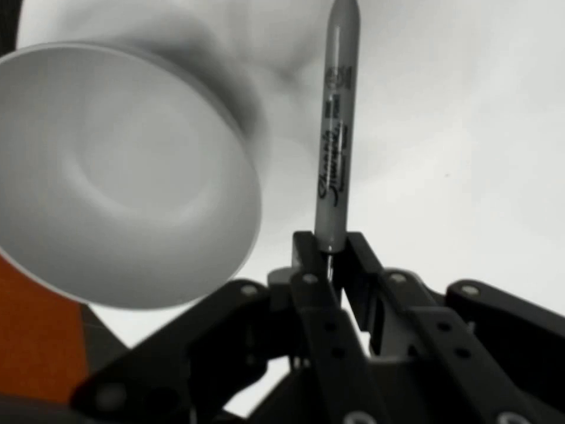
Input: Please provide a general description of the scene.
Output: A black robotic gripper extends from the bottom of the view and holds a grey Sharpie marker between its fingers. To the left is a plain, light-coloured bowl, and much of the surface beneath is white. An orange area is visible at the lower left.
Input: When you look at this photo, can you tell me which of the two, the point at <126, 285> or the point at <391, 395>, is positioned farther away from the camera that took it?
Output: The point at <126, 285>
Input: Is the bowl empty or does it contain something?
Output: Empty.
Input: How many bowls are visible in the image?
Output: There is one bowl visible.
Input: distance from camera to the bowl at <121, 176>? (in centimeters)
Output: About 29.5 centimetres
